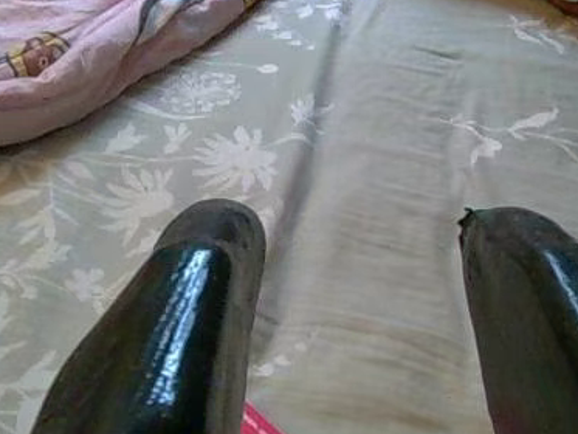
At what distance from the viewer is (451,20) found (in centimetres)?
70.1

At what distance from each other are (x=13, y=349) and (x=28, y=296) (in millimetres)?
41

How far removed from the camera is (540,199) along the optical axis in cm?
50.1

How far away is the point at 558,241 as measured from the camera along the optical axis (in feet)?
0.250

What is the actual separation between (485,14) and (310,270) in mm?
441

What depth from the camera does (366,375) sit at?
0.379 metres

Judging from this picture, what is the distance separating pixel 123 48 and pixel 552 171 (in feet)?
1.288

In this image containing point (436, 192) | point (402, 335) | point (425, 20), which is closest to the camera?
point (402, 335)

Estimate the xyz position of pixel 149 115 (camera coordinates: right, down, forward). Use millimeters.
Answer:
(-123, -90, 565)

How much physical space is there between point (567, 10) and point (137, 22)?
483 mm

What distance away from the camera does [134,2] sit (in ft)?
1.959

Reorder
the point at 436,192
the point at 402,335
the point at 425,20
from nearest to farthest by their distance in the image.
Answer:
the point at 402,335, the point at 436,192, the point at 425,20

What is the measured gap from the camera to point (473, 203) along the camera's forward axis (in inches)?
19.45

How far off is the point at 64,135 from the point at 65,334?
0.678 ft

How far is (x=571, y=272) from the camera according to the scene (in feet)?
0.227

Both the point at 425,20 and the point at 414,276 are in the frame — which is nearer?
the point at 414,276

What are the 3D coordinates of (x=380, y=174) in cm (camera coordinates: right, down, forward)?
(7.7, -3.5, 51.6)

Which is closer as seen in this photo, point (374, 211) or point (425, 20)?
point (374, 211)

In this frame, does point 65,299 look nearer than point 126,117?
Yes

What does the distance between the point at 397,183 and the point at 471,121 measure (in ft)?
0.395

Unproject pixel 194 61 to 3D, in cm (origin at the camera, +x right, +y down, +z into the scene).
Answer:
(-9.3, -15.5, 63.1)

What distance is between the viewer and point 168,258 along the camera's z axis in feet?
0.244

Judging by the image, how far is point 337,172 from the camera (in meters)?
0.515
